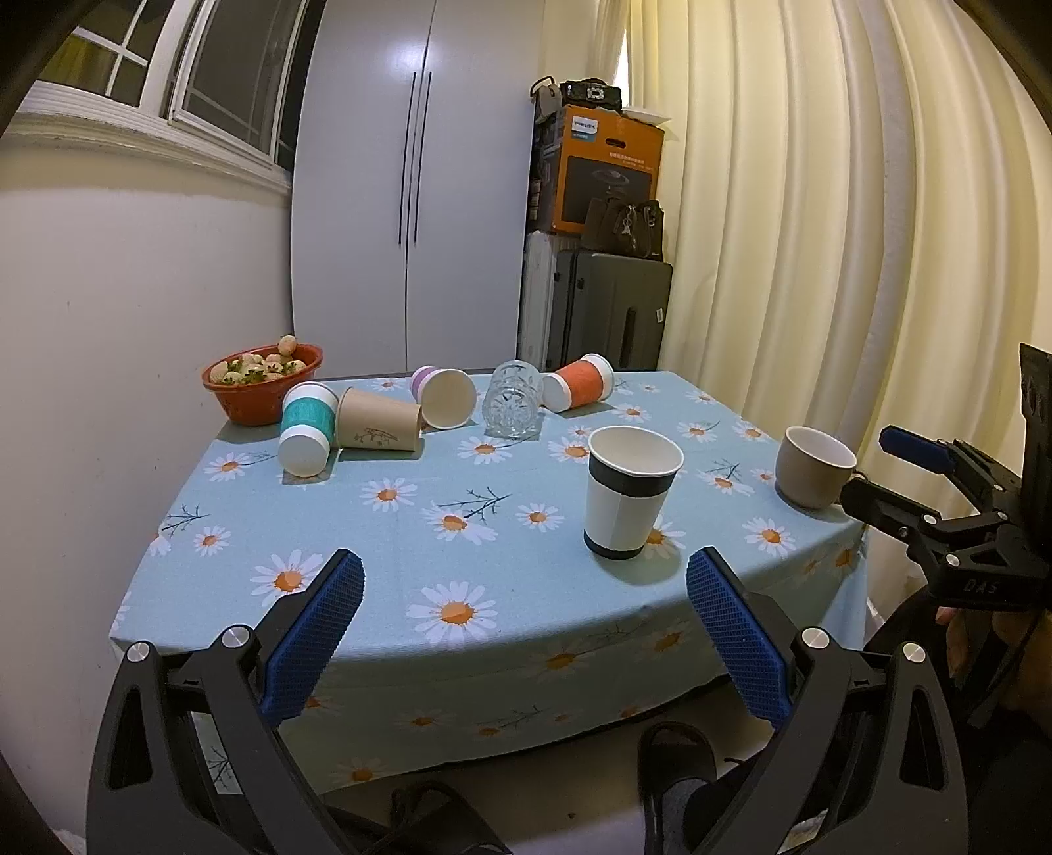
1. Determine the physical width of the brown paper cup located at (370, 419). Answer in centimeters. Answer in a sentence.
The span of the brown paper cup located at (370, 419) from edge to edge is 5.7 centimeters.
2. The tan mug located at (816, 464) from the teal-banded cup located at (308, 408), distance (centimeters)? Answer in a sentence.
The teal-banded cup located at (308, 408) lies at a distance from the tan mug located at (816, 464) of about 54.6 centimeters.
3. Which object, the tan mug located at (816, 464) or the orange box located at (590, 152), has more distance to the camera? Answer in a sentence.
Between the tan mug located at (816, 464) and the orange box located at (590, 152), the more distant from the lens is the orange box.
